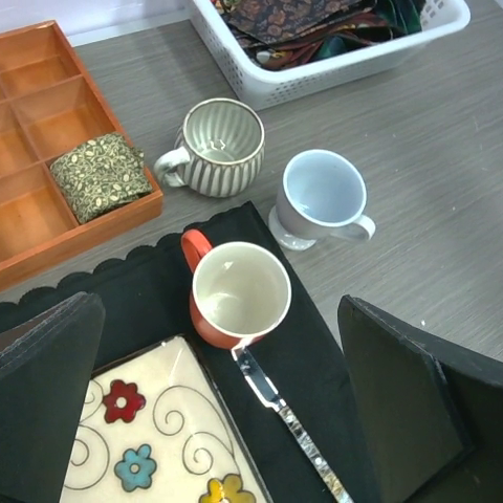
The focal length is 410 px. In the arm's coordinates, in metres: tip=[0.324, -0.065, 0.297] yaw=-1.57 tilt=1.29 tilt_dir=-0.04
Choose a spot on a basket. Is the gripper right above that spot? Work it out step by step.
Basket: pixel (261, 88)
Where the gripper would land: (178, 381)
Error right in the picture ≈ 0.077 m
Error up in the picture ≈ 0.317 m
Picture right, in the arm's axes = (cos(yaw), sin(yaw)) = (cos(-1.57), sin(-1.57)) = (0.001, -1.000)
Picture up, in the arm's axes = (-sin(yaw), cos(yaw)) = (1.000, 0.001)
Move = error right × picture right + error up × picture up = 0.077 × (0.001, -1.000) + 0.317 × (1.000, 0.001) = (0.317, -0.077) m
Goal = tip + move = (0.324, -0.065) + (0.317, -0.077) = (0.641, -0.142) m
Distance to move = √(0.317² + (-0.077)²) = 0.326 m
Lined up (within 0.02 m)? 0.326 ≥ 0.02, so no
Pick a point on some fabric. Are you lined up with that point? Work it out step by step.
Fabric: pixel (100, 177)
Where the gripper would land: (178, 381)
Error right in the picture ≈ -0.085 m
Error up in the picture ≈ 0.175 m
Picture right, in the arm's axes = (cos(yaw), sin(yaw)) = (cos(-1.57), sin(-1.57)) = (0.001, -1.000)
Picture up, in the arm's axes = (-sin(yaw), cos(yaw)) = (1.000, 0.001)
Move = error right × picture right + error up × picture up = -0.085 × (0.001, -1.000) + 0.175 × (1.000, 0.001) = (0.175, 0.085) m
Goal = tip + move = (0.324, -0.065) + (0.175, 0.085) = (0.499, 0.020) m
Distance to move = √(0.175² + 0.085²) = 0.195 m
Lined up (within 0.02 m)? 0.195 ≥ 0.02, so no
